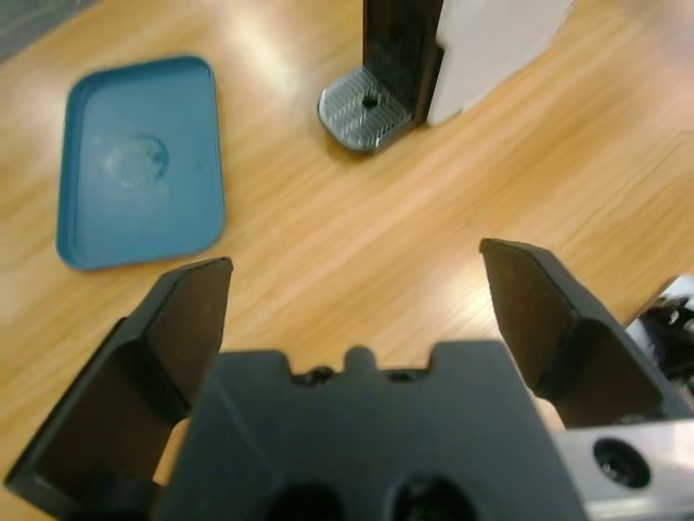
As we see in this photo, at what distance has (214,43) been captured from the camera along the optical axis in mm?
381

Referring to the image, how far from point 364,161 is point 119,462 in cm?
33.2

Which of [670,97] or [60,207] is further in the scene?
[670,97]

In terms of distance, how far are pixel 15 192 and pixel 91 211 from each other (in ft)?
0.322

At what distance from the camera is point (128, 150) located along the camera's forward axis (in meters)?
0.351

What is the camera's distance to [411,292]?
316 millimetres

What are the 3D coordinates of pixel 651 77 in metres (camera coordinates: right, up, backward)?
(0.349, 0.240, -0.364)

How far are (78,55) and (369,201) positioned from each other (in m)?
0.405

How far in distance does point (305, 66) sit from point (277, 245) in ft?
0.715

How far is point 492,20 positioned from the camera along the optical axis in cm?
25.6

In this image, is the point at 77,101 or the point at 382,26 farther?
the point at 77,101

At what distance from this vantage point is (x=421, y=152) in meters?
0.348

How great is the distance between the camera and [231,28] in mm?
386

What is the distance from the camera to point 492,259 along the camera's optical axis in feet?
0.364

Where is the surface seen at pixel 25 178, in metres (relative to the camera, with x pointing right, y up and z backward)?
(-0.364, 0.114, -0.346)

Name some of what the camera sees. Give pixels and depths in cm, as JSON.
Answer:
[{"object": "tray", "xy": [139, 162], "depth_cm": 34.8}, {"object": "drip grate", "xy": [368, 106], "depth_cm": 33.2}]

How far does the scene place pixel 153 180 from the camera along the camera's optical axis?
0.343m

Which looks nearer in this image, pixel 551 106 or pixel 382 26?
pixel 382 26
